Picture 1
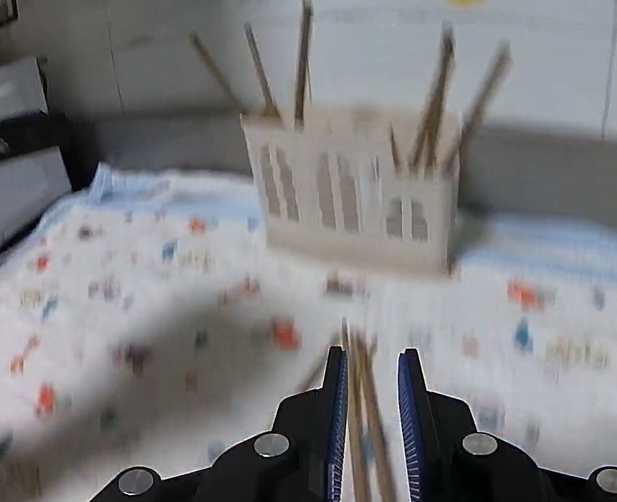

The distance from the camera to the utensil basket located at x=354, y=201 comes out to 38 centimetres.
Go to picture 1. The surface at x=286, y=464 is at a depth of 7 centimetres.
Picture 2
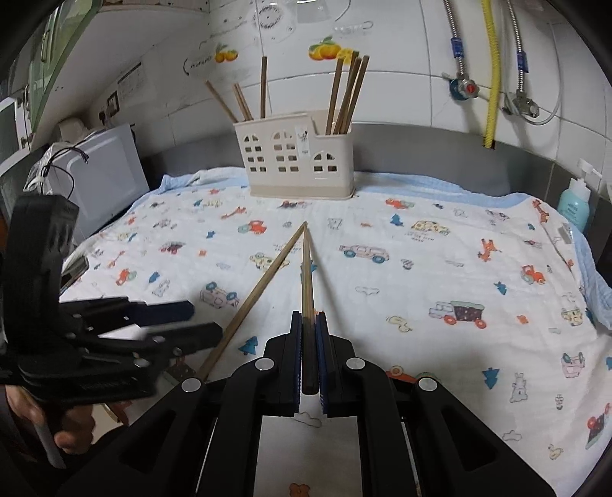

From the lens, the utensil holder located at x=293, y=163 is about 35 centimetres away.
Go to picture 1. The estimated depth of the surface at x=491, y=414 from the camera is 27 centimetres.
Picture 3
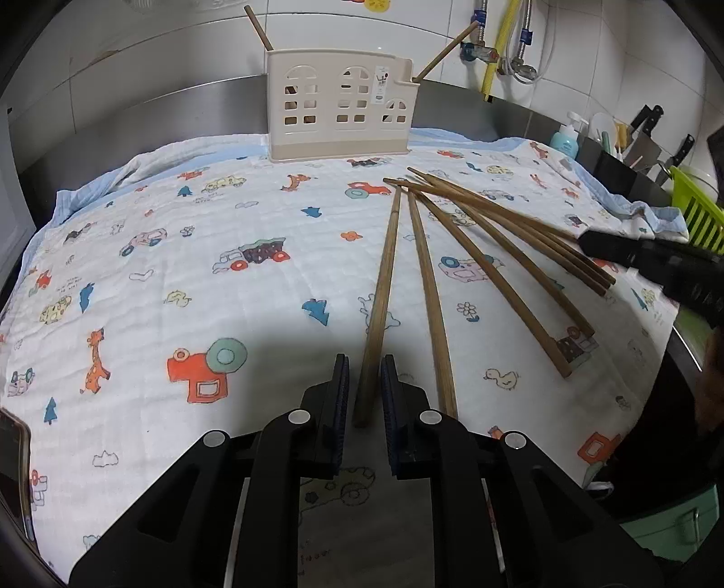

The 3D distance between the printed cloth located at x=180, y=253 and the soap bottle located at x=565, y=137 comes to 71 centimetres.
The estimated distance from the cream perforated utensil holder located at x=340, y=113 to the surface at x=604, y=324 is 35 centimetres.
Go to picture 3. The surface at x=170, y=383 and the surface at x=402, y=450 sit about 11 centimetres from each other.
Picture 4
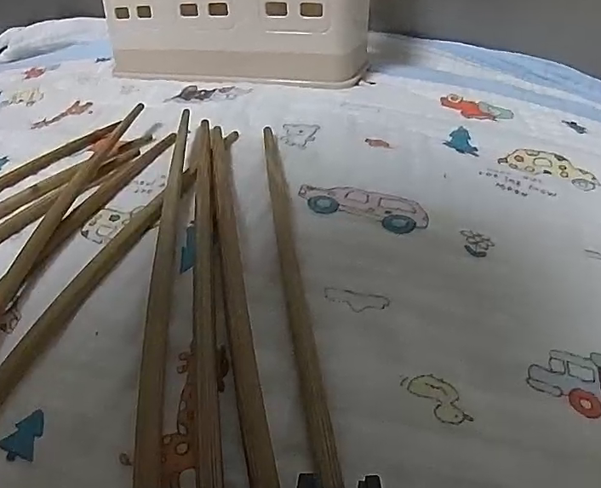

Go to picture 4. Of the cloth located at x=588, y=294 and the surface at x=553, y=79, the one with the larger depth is the surface at x=553, y=79.
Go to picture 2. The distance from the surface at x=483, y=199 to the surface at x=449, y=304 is 30 centimetres.
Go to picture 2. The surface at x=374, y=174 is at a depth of 42 centimetres.
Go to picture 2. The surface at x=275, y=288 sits 23 centimetres from the camera.
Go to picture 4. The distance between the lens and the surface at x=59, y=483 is 12 centimetres.
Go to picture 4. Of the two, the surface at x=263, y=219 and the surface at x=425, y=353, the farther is the surface at x=263, y=219.
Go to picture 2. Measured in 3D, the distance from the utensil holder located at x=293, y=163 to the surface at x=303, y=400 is 33 centimetres.
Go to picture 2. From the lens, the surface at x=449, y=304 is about 18 centimetres away.
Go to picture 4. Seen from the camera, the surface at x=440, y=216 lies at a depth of 21 centimetres.
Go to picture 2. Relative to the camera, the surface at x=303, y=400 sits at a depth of 14 centimetres.
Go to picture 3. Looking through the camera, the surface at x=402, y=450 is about 7 centimetres away.
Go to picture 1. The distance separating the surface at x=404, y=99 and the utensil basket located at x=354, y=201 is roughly 16 centimetres.
